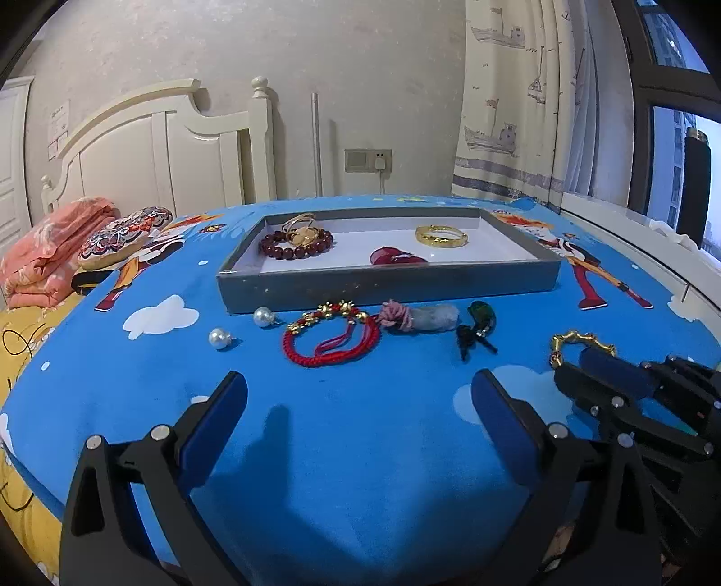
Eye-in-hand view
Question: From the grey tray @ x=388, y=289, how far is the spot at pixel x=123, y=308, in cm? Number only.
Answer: 26.0

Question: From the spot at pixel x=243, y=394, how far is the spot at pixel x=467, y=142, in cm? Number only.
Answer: 85.4

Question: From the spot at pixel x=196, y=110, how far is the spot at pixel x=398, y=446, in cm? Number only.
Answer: 116.9

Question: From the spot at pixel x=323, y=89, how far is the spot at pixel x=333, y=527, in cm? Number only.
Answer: 109.8

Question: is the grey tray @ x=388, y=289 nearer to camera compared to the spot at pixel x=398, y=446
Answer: No

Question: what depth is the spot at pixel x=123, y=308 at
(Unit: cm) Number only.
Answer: 20.6

